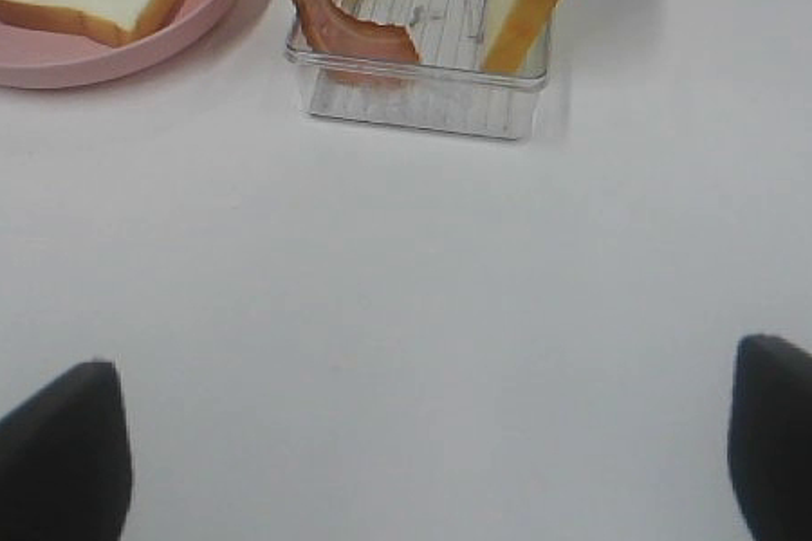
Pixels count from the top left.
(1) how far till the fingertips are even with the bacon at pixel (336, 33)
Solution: About 362 mm.
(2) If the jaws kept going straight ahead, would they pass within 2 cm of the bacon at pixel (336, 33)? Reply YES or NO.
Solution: NO.
